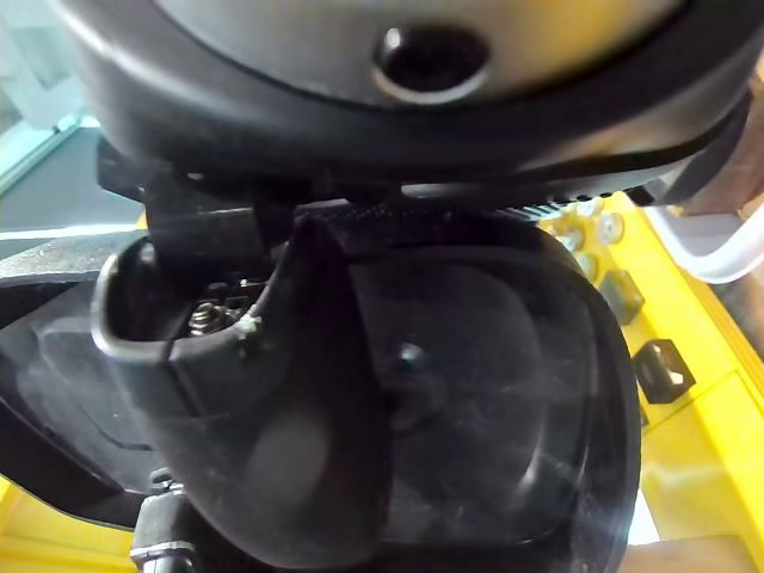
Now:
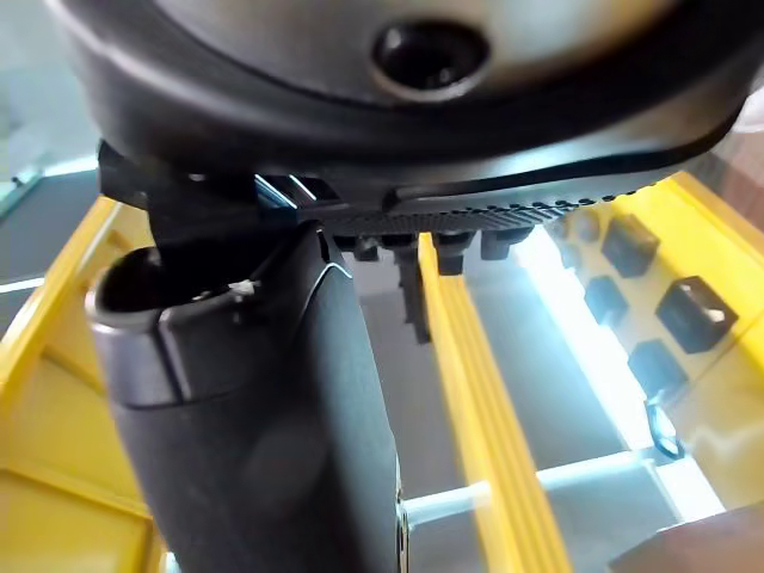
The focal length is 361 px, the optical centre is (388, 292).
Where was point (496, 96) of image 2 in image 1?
on the gripper
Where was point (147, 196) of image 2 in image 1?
on the gripper
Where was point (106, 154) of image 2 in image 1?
on the gripper
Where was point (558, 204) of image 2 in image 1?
on the gripper
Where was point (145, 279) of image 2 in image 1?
on the gripper
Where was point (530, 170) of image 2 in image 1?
on the gripper
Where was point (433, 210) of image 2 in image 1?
on the gripper
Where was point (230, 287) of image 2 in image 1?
on the gripper
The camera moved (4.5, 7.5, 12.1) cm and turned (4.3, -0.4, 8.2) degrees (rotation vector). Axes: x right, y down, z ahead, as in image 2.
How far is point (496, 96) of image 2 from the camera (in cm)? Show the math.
Same point in image 1: it moves with the camera, so can't triangulate
Estimated depth ≈ 5.6 cm
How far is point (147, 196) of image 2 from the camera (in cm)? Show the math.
Same point in image 1: it moves with the camera, so can't triangulate
Estimated depth ≈ 6.6 cm
